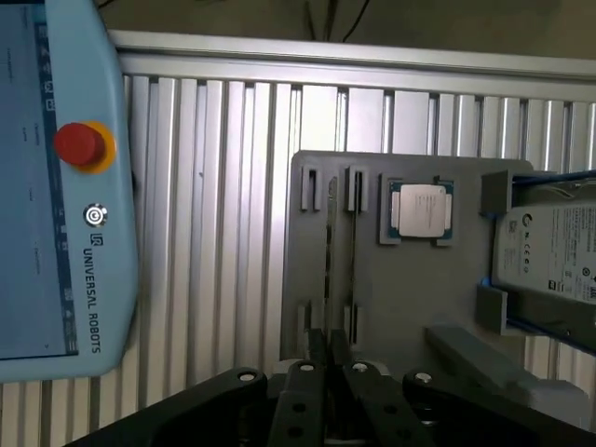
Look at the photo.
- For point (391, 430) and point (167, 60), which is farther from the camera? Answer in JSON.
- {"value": "point (167, 60)"}
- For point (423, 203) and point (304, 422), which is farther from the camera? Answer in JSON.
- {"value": "point (423, 203)"}
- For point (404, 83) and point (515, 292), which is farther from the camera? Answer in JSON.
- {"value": "point (404, 83)"}
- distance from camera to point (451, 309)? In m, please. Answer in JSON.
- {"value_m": 0.309}
